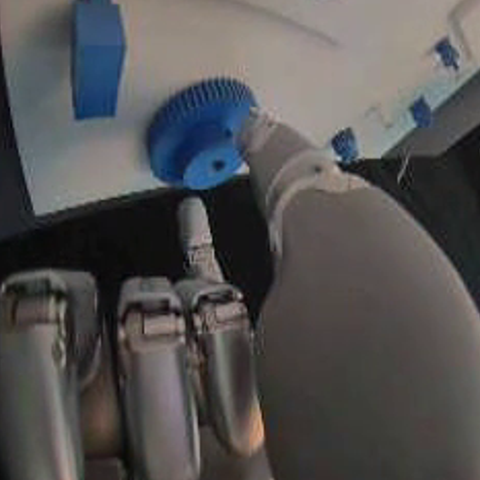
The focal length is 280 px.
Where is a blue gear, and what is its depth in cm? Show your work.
Pixel: (198, 134)
Opposite edges: (201, 83), (201, 188)
Size in pixels = 188 - 83 = 105 px
Real size ≈ 4.5 cm
Distance = focal length · real size / size in pixels = 280 · 4.5 / 105 = 12.0 cm
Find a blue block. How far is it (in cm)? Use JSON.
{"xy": [97, 52], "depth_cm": 5.1}
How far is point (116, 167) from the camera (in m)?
0.126
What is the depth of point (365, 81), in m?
0.176
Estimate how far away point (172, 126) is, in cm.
11.1
